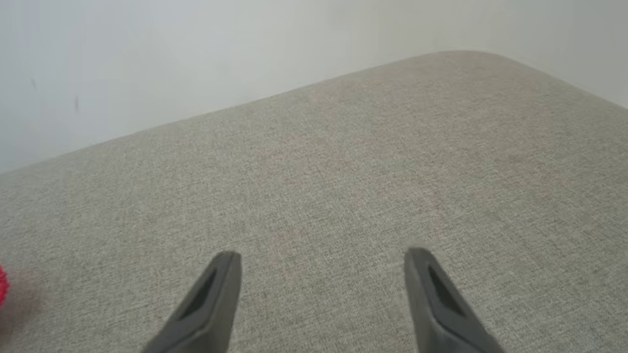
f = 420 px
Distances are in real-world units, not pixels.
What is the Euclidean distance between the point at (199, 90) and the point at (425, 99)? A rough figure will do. 317 mm
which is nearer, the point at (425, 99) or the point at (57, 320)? the point at (57, 320)
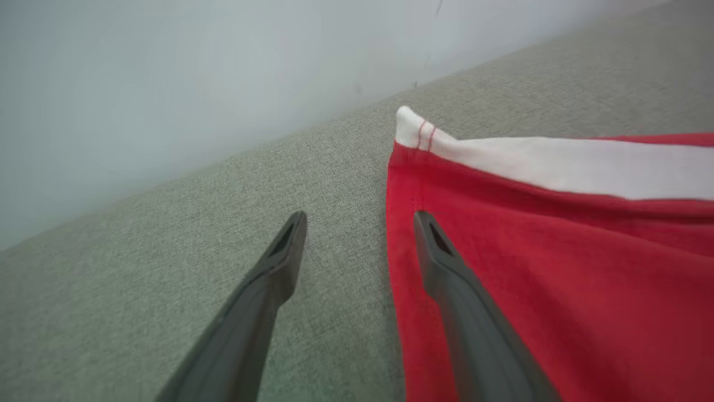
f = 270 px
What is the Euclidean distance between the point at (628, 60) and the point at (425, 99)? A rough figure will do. 191 mm
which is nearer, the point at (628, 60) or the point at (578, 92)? the point at (578, 92)
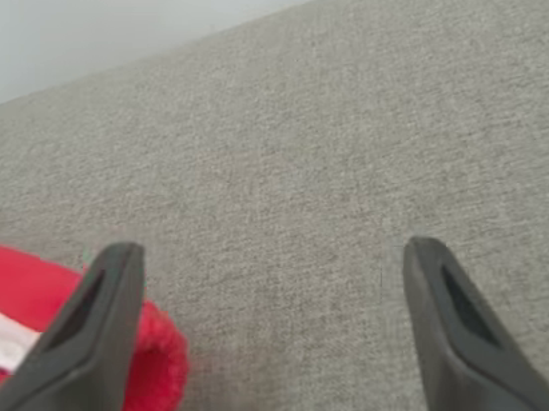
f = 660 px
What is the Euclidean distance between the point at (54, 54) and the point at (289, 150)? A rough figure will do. 372 mm
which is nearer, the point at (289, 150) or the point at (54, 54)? the point at (289, 150)
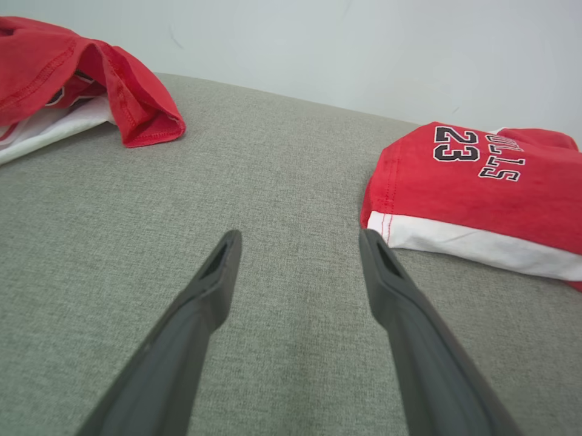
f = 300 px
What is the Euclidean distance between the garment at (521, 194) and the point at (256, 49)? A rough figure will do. 533 mm
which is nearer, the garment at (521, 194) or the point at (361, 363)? the point at (361, 363)
